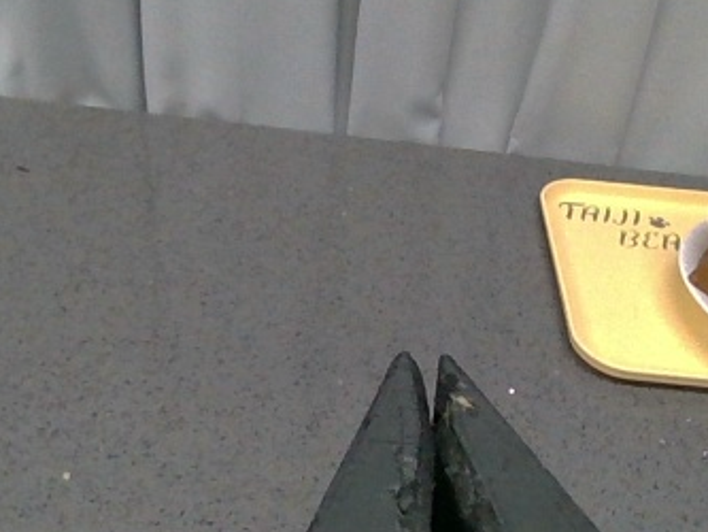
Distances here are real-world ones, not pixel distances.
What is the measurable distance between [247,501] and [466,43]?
16.73 inches

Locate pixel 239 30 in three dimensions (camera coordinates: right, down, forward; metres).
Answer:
(-0.097, -0.199, 0.708)

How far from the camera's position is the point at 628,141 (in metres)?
0.725

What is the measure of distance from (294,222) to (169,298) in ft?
0.415

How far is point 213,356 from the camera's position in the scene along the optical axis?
0.509 metres

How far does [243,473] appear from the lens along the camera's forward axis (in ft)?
1.437

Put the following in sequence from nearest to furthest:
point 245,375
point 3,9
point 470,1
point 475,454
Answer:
point 475,454 → point 245,375 → point 470,1 → point 3,9

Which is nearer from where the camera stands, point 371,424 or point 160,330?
point 371,424

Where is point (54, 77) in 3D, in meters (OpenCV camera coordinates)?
(-0.274, -0.172, 0.761)

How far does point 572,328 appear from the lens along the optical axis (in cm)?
54.3

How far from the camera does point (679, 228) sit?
665 millimetres

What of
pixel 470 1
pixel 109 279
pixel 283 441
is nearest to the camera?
pixel 283 441

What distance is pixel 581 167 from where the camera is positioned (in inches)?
28.91

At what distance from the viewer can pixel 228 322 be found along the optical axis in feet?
1.759

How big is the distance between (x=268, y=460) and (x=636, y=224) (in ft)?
1.214

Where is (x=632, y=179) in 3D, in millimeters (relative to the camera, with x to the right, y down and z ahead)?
(236, -74, 723)

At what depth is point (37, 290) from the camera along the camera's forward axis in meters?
0.549

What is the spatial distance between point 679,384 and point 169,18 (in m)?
0.489

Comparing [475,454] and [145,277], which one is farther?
[145,277]

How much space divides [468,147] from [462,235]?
5.46 inches

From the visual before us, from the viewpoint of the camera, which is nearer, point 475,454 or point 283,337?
point 475,454

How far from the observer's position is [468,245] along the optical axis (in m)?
0.629

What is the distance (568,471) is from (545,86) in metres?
0.350
